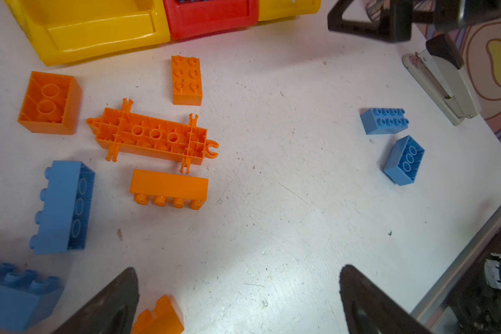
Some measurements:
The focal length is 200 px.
### does the jagged orange assembly seen at (x=153, y=137) fall within 10 inches of gripper tips
yes

### does the small orange brick seen at (x=158, y=322) fall within 2.1 inches of gripper tips
no

